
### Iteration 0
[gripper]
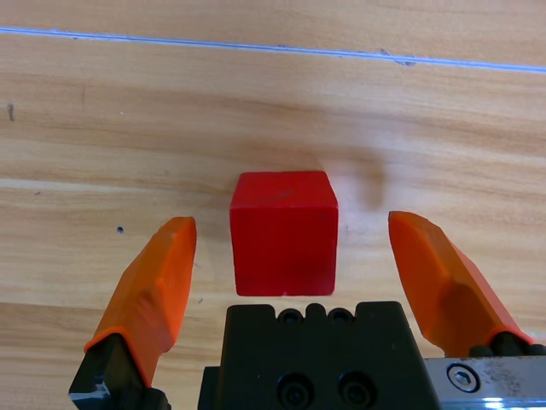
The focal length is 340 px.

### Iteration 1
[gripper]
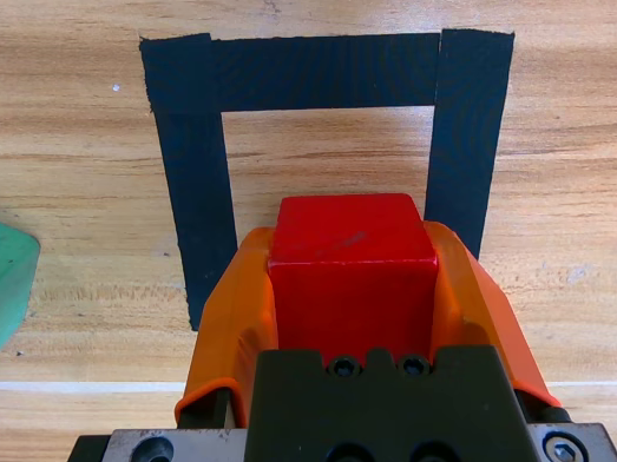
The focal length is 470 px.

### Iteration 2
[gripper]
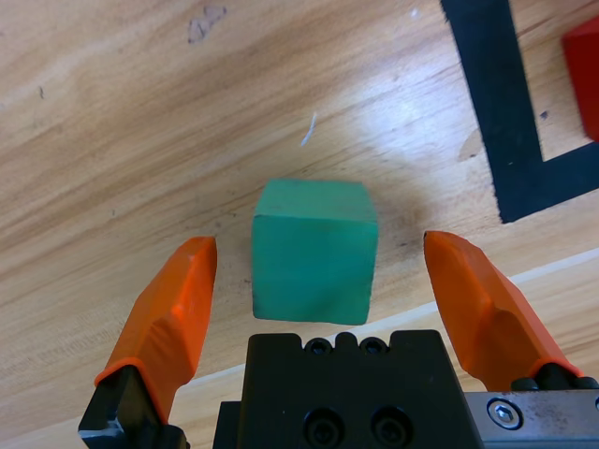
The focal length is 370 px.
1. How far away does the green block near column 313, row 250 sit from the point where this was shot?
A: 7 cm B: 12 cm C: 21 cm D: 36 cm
B: 12 cm
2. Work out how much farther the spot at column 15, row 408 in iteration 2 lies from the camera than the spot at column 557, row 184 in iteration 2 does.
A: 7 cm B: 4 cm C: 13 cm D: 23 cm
A: 7 cm
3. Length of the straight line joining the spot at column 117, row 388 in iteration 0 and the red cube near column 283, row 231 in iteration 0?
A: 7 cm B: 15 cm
A: 7 cm
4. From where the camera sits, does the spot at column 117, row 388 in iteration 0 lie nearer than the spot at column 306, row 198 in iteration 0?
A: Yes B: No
A: Yes
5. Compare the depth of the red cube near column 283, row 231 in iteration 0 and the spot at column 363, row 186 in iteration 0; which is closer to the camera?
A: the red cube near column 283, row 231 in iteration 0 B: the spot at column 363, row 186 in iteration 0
A: the red cube near column 283, row 231 in iteration 0
